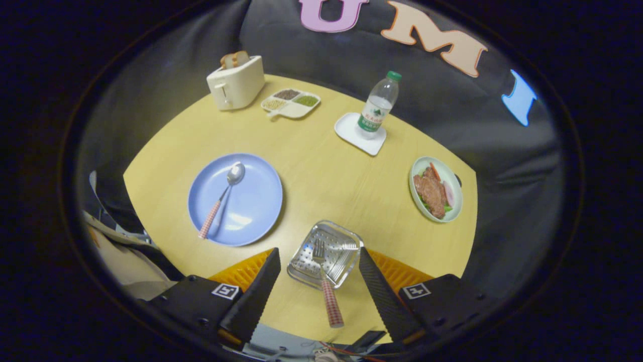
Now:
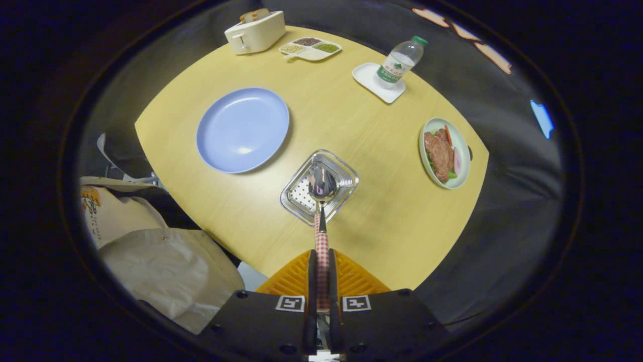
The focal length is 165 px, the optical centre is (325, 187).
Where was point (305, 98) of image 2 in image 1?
[293, 163]
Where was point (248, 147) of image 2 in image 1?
[244, 219]
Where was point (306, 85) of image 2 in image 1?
[292, 148]
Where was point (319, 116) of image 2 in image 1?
[310, 181]
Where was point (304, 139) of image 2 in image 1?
[300, 207]
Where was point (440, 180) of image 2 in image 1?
[437, 217]
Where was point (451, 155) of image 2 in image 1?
[442, 190]
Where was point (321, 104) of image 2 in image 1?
[310, 168]
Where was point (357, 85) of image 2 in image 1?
[341, 141]
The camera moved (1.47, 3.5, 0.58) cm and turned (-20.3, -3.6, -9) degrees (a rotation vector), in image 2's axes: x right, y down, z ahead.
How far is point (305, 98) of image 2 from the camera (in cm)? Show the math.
In image 1: (293, 163)
Lens distortion: too large to triangulate
Estimated depth ≈ 32.4 cm
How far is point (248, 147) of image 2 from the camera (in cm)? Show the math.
In image 1: (244, 219)
Lens distortion: too large to triangulate
Estimated depth ≈ 31.0 cm
